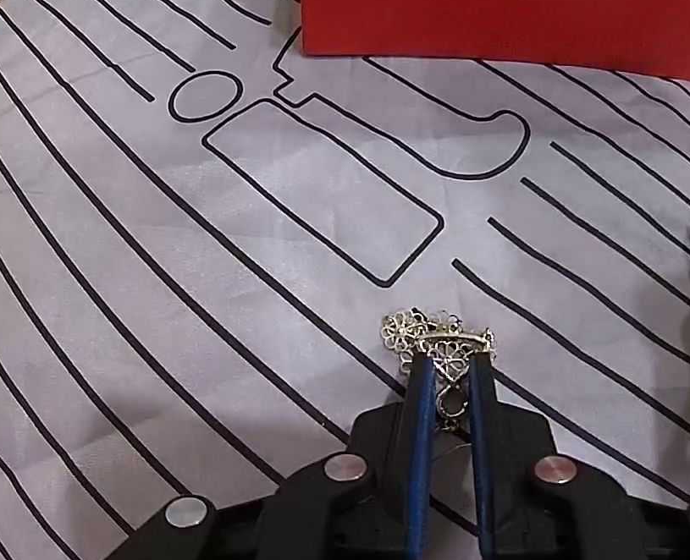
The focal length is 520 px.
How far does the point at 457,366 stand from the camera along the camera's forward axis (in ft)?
0.420

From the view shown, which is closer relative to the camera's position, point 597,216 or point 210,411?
point 210,411

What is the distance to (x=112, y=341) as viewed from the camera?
13.2cm

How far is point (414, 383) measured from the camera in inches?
4.25

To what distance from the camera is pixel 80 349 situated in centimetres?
13.1

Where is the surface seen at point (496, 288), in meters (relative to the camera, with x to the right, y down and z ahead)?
(0.041, 0.002, 0.138)

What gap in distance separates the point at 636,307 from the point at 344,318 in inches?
3.31

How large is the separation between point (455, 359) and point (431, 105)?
0.087 metres

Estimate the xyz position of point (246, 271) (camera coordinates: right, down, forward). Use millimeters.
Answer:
(-27, -2, 141)

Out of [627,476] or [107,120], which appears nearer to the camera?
[627,476]

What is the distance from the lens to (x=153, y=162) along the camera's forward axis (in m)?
0.156

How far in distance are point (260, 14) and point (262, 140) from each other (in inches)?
2.69

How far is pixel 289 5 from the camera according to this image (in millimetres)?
191

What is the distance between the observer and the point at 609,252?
0.142 m

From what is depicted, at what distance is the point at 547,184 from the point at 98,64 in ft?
0.566

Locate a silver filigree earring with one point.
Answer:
[442, 352]

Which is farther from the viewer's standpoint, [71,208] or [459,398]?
[71,208]

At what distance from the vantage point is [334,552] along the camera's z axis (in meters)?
0.071
